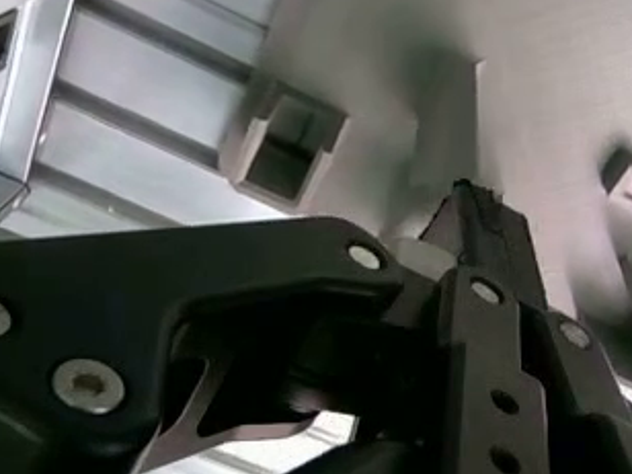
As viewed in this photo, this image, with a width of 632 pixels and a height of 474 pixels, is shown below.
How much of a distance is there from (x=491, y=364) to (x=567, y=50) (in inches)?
8.85

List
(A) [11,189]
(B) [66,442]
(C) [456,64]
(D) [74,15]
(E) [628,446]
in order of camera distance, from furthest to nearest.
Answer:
(A) [11,189] > (D) [74,15] > (C) [456,64] > (E) [628,446] > (B) [66,442]

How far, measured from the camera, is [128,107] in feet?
1.123

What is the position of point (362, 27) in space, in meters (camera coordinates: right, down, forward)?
(0.018, -0.077, 0.306)

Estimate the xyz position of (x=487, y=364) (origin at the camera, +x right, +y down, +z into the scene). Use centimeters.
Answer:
(2.2, 1.6, 10.0)

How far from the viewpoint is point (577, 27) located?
0.292m

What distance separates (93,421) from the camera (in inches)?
2.94

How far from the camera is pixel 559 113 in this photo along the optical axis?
0.307 meters

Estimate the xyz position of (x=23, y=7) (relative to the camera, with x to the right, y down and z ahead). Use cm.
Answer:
(-10.3, -8.1, 30.9)

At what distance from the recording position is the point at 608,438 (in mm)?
96

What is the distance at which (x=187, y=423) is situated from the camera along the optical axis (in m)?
0.104

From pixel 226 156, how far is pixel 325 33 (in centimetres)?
6.6

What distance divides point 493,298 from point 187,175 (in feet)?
0.798

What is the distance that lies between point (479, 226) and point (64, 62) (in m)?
0.233

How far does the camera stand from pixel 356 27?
30.7 centimetres

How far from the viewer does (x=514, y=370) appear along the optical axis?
0.335 feet

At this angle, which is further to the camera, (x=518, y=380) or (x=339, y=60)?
(x=339, y=60)

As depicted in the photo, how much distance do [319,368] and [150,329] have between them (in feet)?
0.123

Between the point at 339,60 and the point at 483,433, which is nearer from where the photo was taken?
the point at 483,433

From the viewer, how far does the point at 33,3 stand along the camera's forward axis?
31.2cm

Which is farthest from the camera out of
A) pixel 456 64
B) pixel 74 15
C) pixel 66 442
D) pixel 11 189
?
pixel 11 189

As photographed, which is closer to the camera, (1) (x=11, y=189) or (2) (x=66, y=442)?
(2) (x=66, y=442)

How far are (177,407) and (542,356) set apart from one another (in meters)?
0.055
